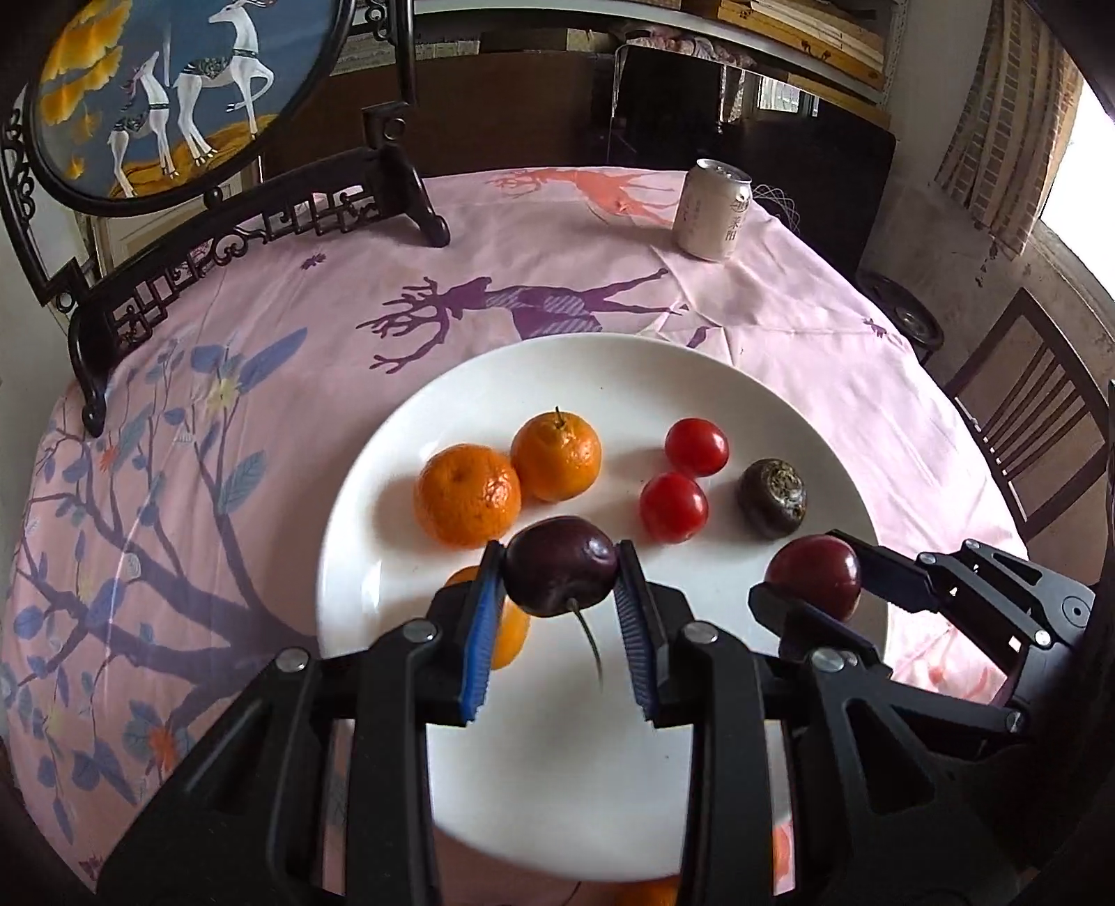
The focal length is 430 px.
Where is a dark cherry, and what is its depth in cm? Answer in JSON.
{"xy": [562, 573], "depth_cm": 10.4}
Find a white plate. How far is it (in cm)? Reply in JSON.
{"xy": [761, 421], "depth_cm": 21.9}
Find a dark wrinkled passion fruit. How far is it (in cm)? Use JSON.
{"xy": [772, 497], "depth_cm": 18.6}
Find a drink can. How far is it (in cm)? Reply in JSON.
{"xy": [713, 210], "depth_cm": 32.5}
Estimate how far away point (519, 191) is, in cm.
43.0
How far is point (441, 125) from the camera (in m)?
0.765
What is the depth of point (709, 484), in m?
0.214
